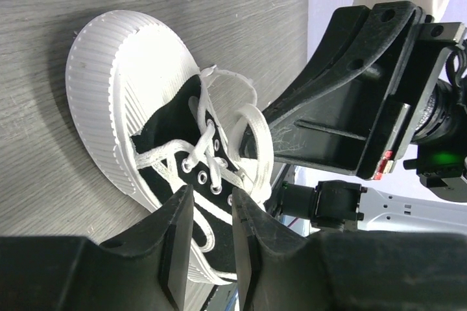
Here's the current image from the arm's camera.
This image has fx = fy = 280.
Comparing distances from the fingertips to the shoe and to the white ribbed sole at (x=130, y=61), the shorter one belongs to the shoe.
